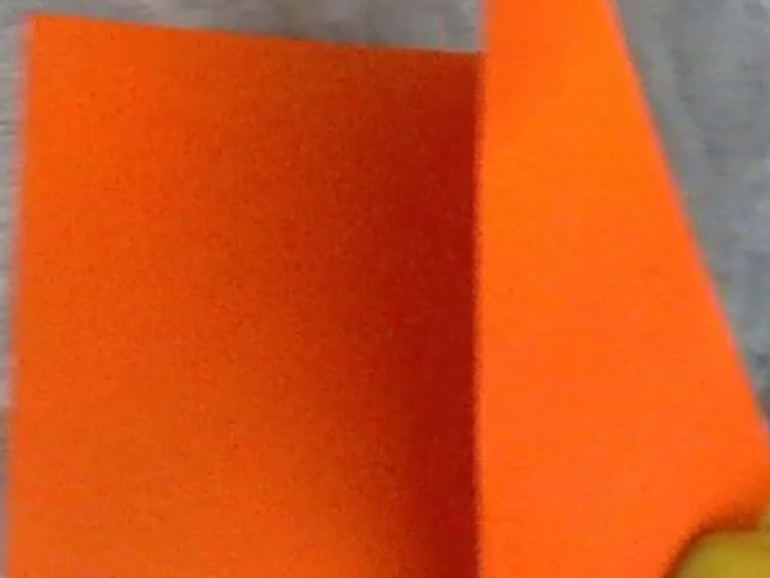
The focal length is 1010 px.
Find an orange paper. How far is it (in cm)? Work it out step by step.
Location: (383, 420)
Edges: (14, 386), (748, 386)
Size in the image = 748 - 14 = 734 px
Actual size ≈ 11.5 cm
Distance from the camera = focal length · actual size / size in the image = 1010 · 11.5 / 734 = 15.8 cm
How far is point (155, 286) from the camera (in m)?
0.154
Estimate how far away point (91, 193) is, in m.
0.152
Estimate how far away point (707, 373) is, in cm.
15.5
